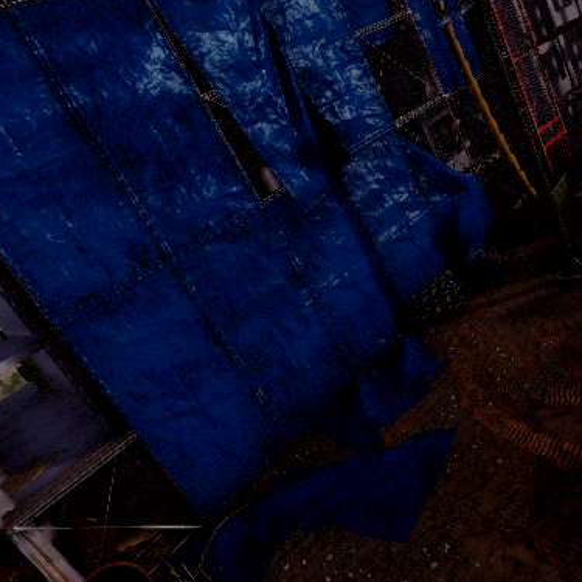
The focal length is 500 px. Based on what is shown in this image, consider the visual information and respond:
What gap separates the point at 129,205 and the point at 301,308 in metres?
6.99

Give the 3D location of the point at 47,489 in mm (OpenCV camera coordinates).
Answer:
(-7156, 5945, 15146)

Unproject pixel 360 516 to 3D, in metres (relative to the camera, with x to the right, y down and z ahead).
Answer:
(1.89, 6.03, 12.81)

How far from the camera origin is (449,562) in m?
10.2

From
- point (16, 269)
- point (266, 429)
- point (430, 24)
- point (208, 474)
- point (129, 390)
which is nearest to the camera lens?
point (16, 269)

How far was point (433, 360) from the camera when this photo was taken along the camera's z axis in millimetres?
18203

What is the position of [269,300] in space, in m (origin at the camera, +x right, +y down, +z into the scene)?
(-0.72, 0.39, 18.39)

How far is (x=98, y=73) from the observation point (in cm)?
1605

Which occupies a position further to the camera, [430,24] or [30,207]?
[430,24]

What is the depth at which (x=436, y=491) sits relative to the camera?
40.2ft

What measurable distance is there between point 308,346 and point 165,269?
6.05 m

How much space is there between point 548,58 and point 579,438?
127ft

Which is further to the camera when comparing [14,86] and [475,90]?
[475,90]

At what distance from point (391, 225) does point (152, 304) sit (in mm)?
10909

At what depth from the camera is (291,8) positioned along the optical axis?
19.8 meters

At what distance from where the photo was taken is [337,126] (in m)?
20.6

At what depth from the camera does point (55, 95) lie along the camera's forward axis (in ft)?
50.5

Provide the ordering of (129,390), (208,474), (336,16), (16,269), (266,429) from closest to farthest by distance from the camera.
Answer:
1. (16,269)
2. (129,390)
3. (208,474)
4. (266,429)
5. (336,16)

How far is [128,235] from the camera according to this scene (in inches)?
633

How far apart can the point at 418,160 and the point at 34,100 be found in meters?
15.0

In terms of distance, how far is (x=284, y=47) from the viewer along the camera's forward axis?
64.2 ft

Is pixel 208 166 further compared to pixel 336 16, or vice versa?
pixel 336 16

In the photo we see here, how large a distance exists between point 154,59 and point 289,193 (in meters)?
6.04
